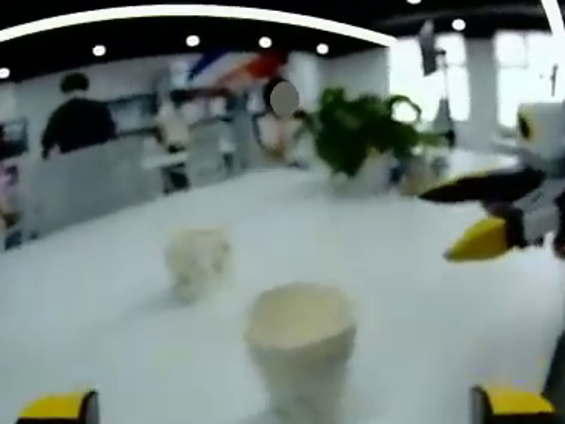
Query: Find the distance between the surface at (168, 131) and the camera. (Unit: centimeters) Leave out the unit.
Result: 436.8
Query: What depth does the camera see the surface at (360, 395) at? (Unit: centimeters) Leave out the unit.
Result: 23.9
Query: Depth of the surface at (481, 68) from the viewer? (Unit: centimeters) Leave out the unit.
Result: 434.1
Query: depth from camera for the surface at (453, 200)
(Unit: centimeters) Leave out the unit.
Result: 31.7
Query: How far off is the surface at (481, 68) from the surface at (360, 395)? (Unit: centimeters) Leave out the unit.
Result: 584.4
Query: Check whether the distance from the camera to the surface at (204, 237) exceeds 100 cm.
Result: No
